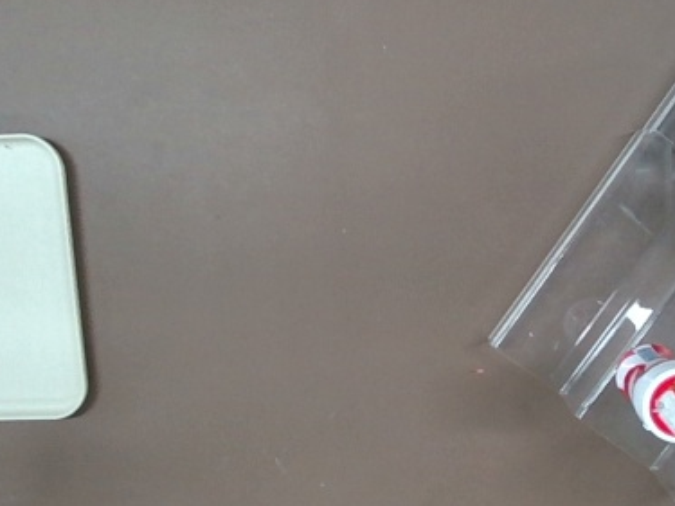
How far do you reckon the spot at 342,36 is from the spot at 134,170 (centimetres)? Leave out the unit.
21.5
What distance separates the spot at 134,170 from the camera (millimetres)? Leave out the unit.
658
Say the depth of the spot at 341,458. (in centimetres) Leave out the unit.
64.7
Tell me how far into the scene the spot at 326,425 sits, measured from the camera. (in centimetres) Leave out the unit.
64.7
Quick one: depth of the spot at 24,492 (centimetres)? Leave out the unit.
70.8
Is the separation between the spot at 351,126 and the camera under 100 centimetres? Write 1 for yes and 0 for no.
1
